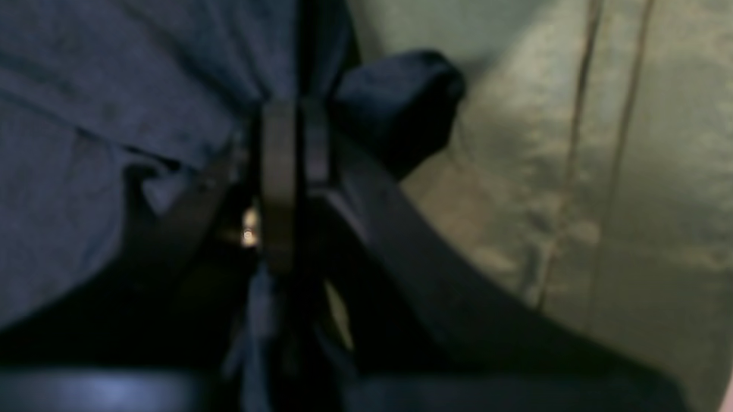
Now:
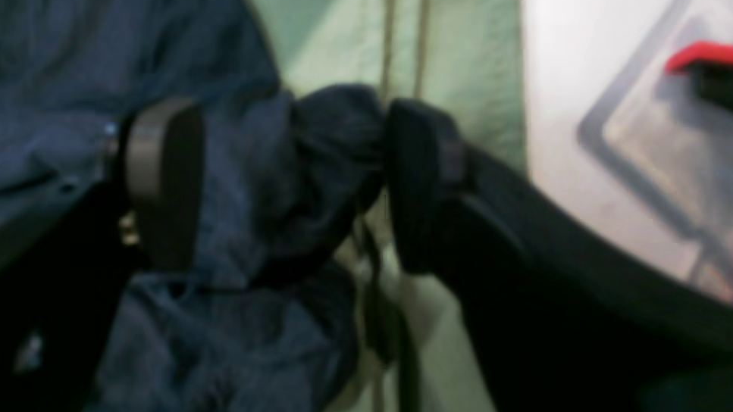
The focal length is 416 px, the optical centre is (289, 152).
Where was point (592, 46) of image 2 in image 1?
out of view
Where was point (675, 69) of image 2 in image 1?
out of view
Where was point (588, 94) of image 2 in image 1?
out of view
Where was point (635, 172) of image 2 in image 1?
out of view
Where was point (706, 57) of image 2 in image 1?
out of view
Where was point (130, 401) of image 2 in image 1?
out of view
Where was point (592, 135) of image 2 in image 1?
out of view
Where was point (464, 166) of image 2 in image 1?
on the gripper
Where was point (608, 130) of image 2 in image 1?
out of view
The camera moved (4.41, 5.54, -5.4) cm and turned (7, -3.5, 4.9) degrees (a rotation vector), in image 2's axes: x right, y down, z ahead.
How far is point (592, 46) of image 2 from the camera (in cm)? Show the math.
Match in image 1: out of view, so can't triangulate
Depth ~ 15.9 cm
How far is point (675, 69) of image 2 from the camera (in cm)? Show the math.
Match in image 1: out of view, so can't triangulate
Depth ~ 14.7 cm
